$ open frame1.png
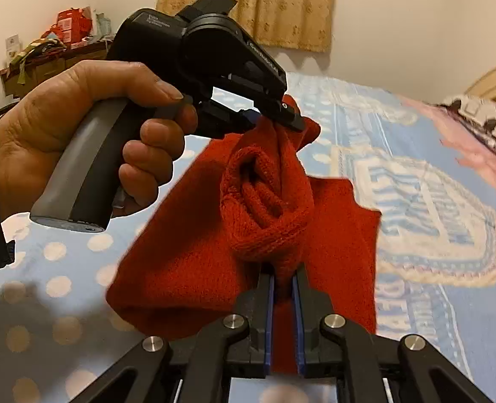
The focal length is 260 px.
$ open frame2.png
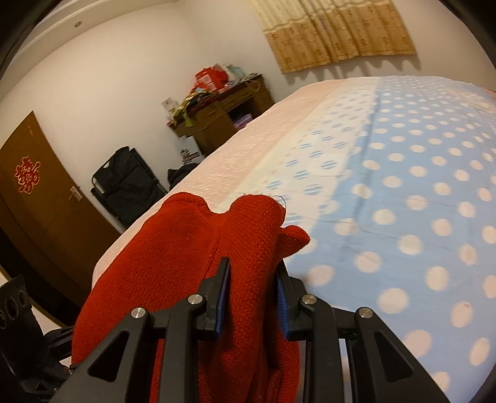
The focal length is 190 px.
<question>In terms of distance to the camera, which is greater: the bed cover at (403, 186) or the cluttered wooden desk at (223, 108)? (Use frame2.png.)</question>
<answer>the cluttered wooden desk</answer>
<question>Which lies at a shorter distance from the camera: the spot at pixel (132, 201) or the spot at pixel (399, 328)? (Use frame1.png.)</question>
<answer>the spot at pixel (132, 201)</answer>
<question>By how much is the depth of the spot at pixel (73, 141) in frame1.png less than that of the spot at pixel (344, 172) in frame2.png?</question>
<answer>17.8 centimeters</answer>
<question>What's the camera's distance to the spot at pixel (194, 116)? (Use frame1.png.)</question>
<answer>15.3 centimeters</answer>
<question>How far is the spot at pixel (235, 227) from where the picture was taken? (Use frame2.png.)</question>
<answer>11.6 centimeters</answer>
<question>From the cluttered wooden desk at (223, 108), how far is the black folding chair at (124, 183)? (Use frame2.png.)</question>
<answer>119.3 centimeters</answer>
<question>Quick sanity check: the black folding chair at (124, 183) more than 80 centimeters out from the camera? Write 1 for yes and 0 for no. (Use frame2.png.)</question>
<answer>1</answer>
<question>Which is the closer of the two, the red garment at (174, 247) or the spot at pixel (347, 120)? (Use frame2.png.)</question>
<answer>the red garment at (174, 247)</answer>
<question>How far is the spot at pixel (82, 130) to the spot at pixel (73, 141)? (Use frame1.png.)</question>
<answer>0.8 centimeters</answer>
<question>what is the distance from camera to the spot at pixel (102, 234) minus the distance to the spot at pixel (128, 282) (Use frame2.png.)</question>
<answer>126.7 centimeters</answer>
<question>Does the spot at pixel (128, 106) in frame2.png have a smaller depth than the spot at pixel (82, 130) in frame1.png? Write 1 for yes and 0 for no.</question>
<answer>0</answer>
